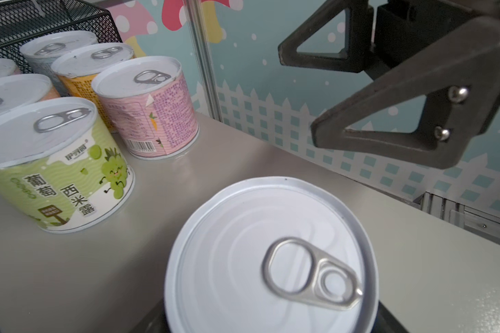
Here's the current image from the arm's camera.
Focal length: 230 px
- the pink can at (140, 89), width
(1) 0.069 m
(2) 0.126 m
- (1) 0.069 m
